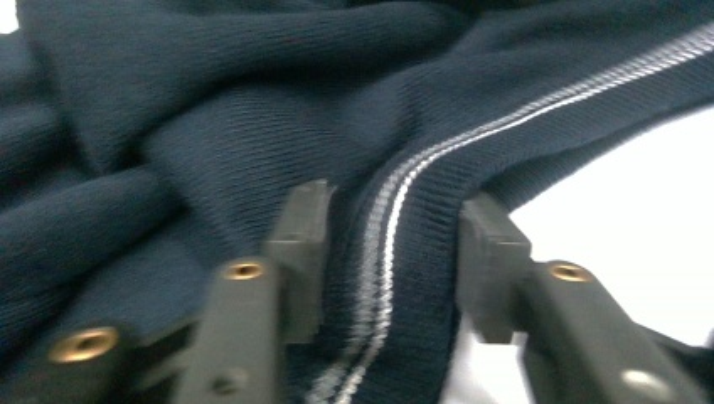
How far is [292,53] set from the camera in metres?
0.12

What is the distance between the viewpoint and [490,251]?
2.87 inches

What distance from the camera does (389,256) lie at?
88mm

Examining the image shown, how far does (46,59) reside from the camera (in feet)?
0.48

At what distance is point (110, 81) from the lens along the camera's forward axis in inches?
4.92

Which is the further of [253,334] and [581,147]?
[581,147]

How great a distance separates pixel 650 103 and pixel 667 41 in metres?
0.02

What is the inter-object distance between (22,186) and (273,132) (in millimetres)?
119

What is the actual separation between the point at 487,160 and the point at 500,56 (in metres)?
0.04

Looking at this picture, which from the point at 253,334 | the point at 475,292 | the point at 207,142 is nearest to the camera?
the point at 253,334

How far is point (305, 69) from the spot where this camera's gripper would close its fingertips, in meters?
0.06

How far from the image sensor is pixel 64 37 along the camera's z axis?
14.1 cm

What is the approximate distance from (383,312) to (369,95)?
0.243 ft

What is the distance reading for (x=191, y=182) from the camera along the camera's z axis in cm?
10.4

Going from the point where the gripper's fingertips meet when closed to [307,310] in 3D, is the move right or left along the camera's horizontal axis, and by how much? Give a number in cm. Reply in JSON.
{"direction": "left", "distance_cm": 1.9}

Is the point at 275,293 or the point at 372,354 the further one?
the point at 372,354

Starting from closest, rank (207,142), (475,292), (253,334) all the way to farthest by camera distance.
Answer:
(253,334)
(475,292)
(207,142)

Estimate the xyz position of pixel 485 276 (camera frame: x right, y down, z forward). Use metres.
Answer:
(0.026, 0.015, 0.074)

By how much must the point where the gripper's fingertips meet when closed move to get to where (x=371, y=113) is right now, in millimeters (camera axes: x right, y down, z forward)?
(-4, -35, 6)

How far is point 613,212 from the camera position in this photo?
0.355ft

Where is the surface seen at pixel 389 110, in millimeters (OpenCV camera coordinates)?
(11, -29, 115)

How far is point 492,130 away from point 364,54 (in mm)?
55

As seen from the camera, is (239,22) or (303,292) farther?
(239,22)

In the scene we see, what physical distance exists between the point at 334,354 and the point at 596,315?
0.06 meters

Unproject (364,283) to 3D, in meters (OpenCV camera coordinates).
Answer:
(0.002, 0.020, 0.087)

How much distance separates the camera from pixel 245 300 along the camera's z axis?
0.06m

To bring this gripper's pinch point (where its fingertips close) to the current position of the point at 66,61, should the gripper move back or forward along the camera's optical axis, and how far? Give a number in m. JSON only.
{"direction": "forward", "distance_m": 0.024}
